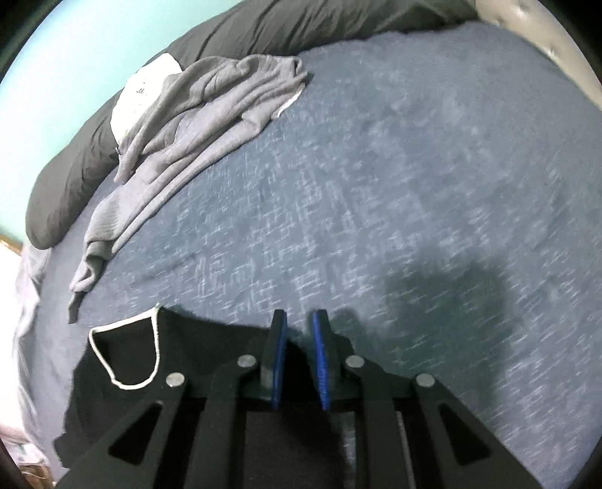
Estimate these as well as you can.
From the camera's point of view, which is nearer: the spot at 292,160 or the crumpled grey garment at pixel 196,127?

spot at 292,160

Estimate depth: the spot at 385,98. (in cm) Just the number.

21.6

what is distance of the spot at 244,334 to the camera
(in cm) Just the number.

15.5

